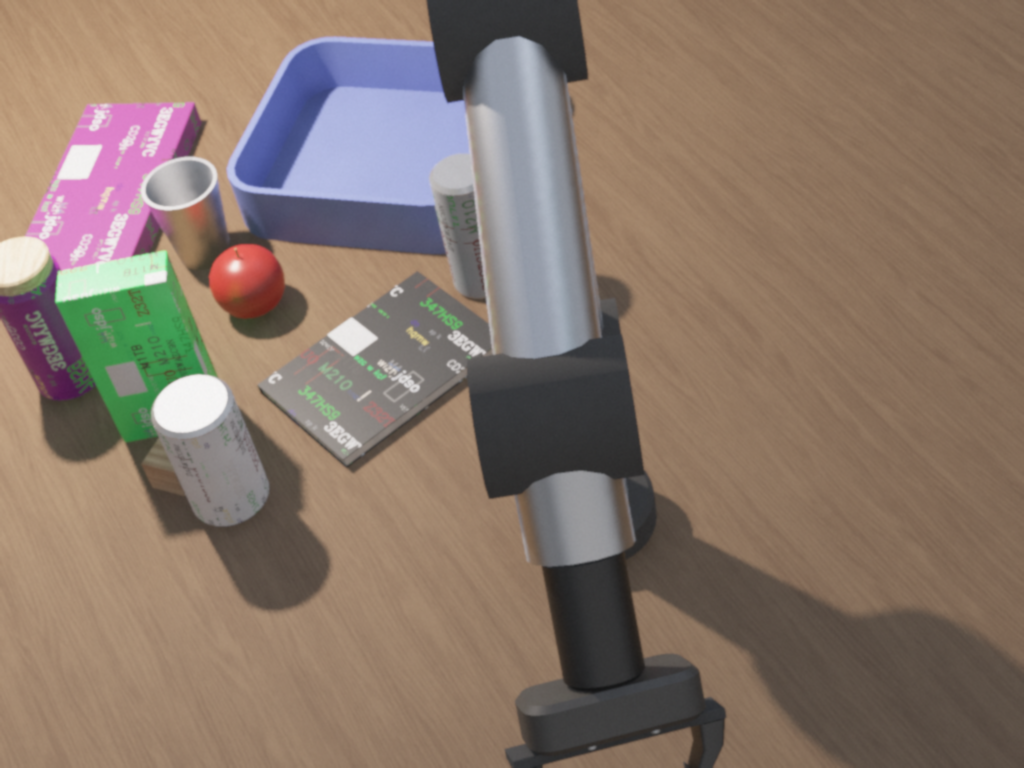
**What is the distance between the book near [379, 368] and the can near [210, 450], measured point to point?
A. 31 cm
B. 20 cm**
B.

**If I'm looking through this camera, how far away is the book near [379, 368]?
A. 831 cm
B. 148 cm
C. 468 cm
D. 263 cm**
B.

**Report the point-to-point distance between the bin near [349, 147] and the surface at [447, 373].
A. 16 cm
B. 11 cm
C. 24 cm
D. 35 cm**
D.

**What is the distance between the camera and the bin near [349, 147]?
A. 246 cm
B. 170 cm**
B.

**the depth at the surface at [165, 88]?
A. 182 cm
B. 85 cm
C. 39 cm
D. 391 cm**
A.

